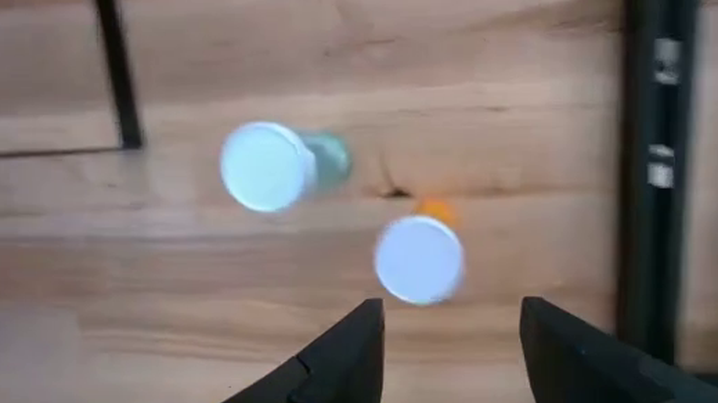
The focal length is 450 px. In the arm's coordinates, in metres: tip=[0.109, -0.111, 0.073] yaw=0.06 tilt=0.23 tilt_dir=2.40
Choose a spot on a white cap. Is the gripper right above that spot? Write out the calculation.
White cap: pixel (418, 254)
Spot straight below the gripper: (474, 241)
Error right in the image ≈ -0.014 m
Error up in the image ≈ 0.010 m (measured parallel to the ground, though from here the point appears below the landing spot)
Image right, in the arm's axes = (cos(yaw), sin(yaw)) = (cos(0.06), sin(0.06)) = (0.998, 0.060)
Image up, in the arm's axes = (-sin(yaw), cos(yaw)) = (-0.060, 0.998)
Move = error right × image right + error up × image up = -0.014 × (0.998, 0.060) + 0.010 × (-0.060, 0.998) = (-0.015, 0.009) m
Target = tip + move = (0.109, -0.111) + (-0.015, 0.009) = (0.094, -0.102) m
Length of the move = √((-0.015)² + 0.009²) = 0.017 m
Lined up (within 0.02 m)? 0.017 < 0.02, so yes
